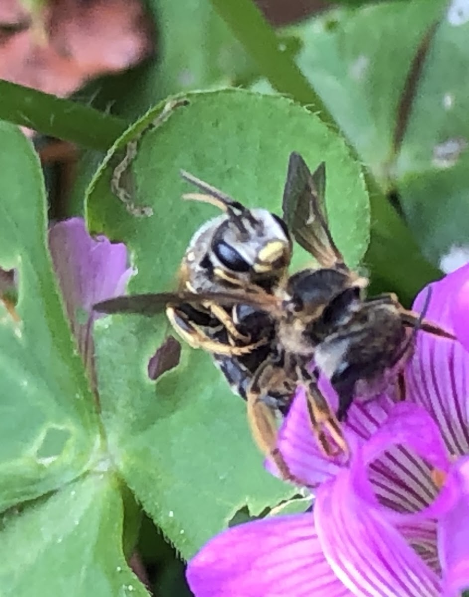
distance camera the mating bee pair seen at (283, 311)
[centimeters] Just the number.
6.8
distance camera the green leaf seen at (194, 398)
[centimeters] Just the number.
8.2
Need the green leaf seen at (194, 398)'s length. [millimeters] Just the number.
21
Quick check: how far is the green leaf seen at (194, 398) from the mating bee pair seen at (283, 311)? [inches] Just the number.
0.6
